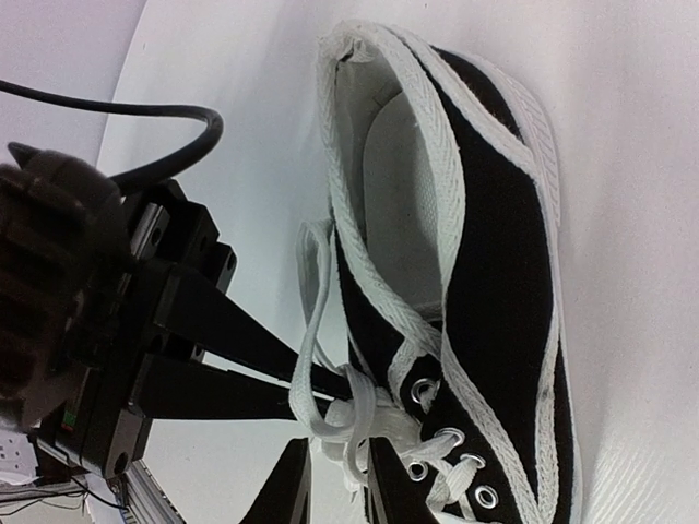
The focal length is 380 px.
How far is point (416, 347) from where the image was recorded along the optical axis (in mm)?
105

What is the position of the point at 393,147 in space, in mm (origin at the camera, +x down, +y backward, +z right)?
(-45, -141, 20)

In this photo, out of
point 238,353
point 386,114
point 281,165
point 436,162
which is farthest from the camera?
point 281,165

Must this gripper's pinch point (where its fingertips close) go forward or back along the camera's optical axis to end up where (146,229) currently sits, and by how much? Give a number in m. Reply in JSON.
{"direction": "forward", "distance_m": 0.022}

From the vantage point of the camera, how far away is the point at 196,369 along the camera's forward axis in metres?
0.101

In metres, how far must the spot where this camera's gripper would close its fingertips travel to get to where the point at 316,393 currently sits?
0.032

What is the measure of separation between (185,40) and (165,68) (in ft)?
0.146

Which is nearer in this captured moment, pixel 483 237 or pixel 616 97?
pixel 483 237

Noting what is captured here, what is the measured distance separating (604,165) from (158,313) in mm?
163

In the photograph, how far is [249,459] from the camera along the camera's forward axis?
0.242m

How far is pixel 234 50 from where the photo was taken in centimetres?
26.8

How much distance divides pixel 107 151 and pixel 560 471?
613 mm

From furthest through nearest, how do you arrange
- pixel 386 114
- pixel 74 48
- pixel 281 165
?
pixel 74 48
pixel 281 165
pixel 386 114

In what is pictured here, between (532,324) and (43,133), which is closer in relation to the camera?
(532,324)

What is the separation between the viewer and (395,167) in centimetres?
14.2

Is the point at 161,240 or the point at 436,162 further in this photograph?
the point at 161,240

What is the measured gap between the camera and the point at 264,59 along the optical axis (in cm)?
24.2

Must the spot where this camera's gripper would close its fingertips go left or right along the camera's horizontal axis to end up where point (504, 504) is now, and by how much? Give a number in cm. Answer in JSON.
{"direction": "right", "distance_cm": 5.0}

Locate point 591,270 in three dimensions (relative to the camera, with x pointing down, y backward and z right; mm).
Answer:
(3, -120, 94)

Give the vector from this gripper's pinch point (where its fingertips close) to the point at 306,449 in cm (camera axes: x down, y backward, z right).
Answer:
(-0.5, 0.7, -0.8)

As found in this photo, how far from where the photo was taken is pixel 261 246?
23.4cm

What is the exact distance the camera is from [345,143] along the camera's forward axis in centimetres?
10.8

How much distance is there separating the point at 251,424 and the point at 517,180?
23.0 centimetres

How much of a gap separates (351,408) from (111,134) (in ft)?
1.804

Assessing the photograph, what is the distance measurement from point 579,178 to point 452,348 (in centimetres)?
9.2

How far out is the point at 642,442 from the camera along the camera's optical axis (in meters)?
0.101

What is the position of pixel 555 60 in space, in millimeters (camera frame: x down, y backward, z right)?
(-86, -126, 91)
